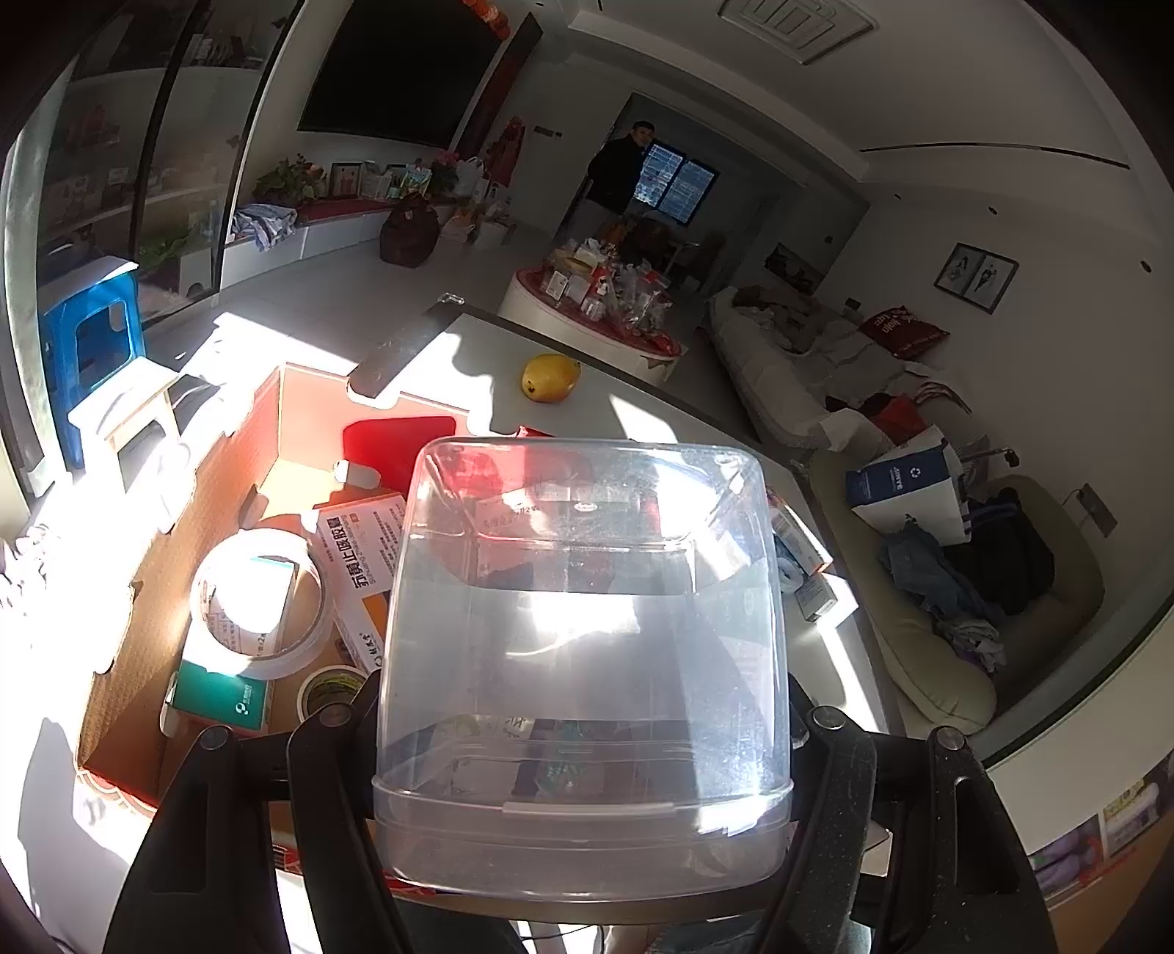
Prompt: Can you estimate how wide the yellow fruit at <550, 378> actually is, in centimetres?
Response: roughly 6.5 centimetres

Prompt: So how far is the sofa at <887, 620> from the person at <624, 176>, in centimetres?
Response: Roughly 335.0 centimetres.

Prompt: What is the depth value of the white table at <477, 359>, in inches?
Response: Its depth is about 21.8 inches.

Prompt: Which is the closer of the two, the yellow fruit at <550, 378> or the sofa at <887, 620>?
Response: The nearer one is the yellow fruit.

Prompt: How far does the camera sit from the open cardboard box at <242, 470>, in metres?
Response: Estimated at 0.234 metres.

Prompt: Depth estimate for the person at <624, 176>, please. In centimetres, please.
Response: 271.1 centimetres from the camera.

